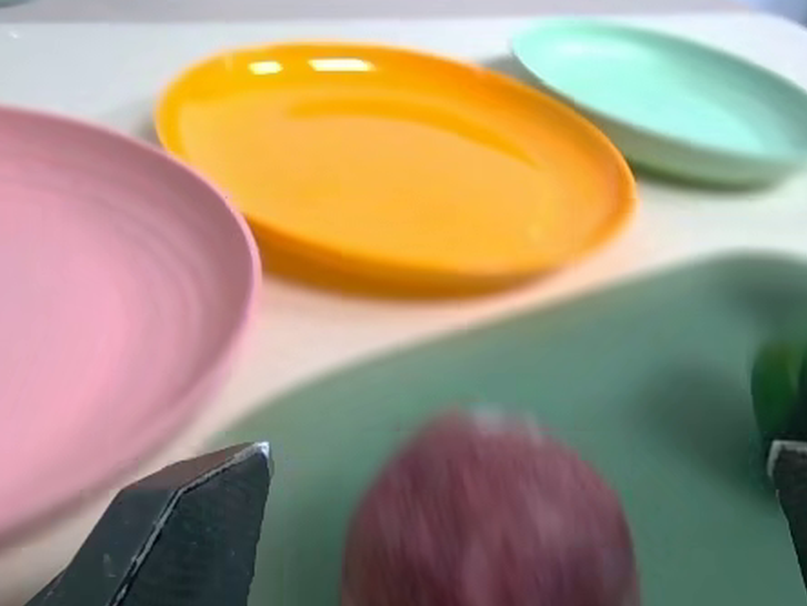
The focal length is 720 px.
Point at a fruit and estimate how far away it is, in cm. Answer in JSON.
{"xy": [491, 585], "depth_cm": 11.3}
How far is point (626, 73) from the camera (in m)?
0.475
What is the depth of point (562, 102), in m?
0.371
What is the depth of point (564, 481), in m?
0.126
